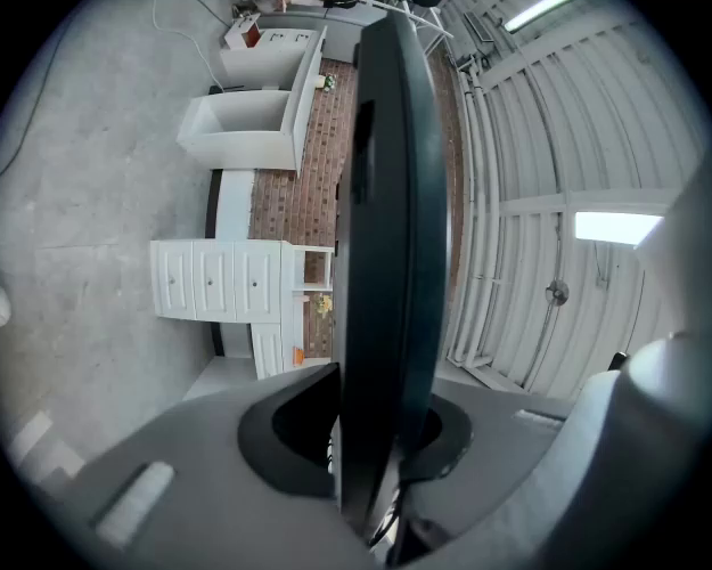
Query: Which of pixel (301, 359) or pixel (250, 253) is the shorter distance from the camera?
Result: Pixel (250, 253)
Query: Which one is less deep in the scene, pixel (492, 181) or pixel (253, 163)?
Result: Pixel (253, 163)
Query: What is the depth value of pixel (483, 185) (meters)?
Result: ~1.44 meters
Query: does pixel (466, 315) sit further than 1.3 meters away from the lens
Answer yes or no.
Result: Yes
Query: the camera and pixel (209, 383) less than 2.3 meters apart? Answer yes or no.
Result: Yes
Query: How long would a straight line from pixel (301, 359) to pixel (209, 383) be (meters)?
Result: ~0.77 meters
